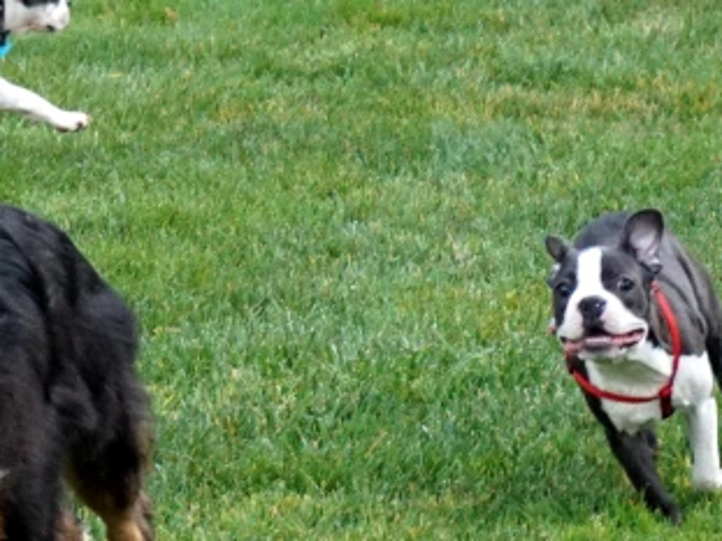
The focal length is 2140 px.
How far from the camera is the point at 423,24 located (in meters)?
13.6

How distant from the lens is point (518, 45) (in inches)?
510

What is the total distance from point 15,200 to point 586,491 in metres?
3.96

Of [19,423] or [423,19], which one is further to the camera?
[423,19]

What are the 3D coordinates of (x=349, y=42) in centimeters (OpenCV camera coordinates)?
(-7, -138, 1305)

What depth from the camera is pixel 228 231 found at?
912cm

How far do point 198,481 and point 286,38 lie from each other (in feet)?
23.2

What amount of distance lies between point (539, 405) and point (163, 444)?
1.29 m

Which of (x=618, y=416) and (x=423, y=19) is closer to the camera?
(x=618, y=416)

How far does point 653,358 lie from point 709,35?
7359 mm

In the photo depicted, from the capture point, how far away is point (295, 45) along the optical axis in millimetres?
13049

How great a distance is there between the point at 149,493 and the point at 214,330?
1.78 m

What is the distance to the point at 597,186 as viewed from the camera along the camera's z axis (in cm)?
984

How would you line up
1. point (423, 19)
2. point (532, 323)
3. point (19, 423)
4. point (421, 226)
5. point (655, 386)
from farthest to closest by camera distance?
1. point (423, 19)
2. point (421, 226)
3. point (532, 323)
4. point (655, 386)
5. point (19, 423)

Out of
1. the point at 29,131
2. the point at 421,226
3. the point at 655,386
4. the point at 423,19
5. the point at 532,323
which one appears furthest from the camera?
the point at 423,19

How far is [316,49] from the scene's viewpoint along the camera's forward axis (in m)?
12.9

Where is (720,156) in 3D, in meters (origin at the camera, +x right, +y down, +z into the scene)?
(1.70, -0.54, 10.30)

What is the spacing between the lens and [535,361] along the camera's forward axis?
7534mm

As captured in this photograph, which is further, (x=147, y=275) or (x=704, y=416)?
(x=147, y=275)

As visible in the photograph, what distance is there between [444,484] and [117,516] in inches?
55.2

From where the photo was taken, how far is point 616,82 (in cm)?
1205

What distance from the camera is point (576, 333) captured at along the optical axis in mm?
6070

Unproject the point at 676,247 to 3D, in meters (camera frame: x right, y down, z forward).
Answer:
(0.99, -0.07, 6.81)
